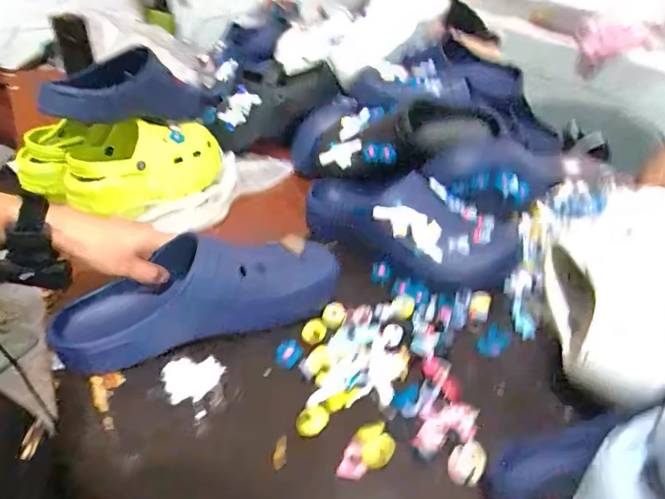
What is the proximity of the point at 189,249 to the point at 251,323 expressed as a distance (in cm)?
10.5

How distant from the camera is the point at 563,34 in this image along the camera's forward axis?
1559mm

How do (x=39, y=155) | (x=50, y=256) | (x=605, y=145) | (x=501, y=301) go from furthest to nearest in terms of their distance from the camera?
(x=605, y=145)
(x=39, y=155)
(x=501, y=301)
(x=50, y=256)

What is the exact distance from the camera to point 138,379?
463mm

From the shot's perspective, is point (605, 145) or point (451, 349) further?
point (605, 145)

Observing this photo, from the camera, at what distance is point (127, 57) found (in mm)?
728

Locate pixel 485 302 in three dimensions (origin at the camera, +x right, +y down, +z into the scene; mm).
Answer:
(186, 65, 562)

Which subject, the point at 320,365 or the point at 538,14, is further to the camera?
the point at 538,14

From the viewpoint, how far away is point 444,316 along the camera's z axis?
52.9 cm

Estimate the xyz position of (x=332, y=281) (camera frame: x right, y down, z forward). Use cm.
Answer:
(0.0, 3.7, 54.1)

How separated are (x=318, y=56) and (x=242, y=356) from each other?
24.98 inches

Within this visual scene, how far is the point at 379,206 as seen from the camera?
0.594 m

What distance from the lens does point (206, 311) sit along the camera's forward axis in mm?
497

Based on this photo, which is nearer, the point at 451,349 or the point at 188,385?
the point at 188,385

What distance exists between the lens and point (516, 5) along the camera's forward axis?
182.6 cm

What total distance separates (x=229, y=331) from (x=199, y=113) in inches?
19.31

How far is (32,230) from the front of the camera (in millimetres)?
434

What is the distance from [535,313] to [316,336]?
261 millimetres

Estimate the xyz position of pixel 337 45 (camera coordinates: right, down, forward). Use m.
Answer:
(0.009, -0.390, 0.885)

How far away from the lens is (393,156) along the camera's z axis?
682 millimetres

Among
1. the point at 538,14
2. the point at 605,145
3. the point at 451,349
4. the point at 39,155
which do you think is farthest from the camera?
the point at 538,14

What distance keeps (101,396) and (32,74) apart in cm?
122.0

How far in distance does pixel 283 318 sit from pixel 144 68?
49.3 centimetres
